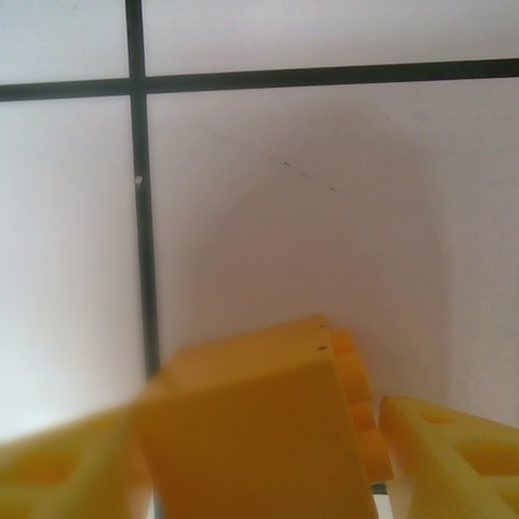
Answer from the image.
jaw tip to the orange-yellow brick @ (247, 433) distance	19 mm
